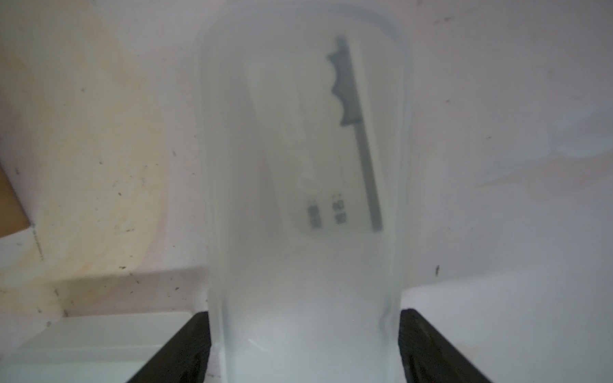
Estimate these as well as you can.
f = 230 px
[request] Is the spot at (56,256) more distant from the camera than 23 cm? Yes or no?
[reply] no
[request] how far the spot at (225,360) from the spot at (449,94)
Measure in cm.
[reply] 15.6 cm
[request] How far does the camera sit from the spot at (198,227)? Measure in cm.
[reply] 10.4 cm
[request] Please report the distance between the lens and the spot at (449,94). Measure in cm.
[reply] 9.3 cm
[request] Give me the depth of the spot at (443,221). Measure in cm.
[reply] 10.3 cm
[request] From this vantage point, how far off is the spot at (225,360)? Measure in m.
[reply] 0.117 m
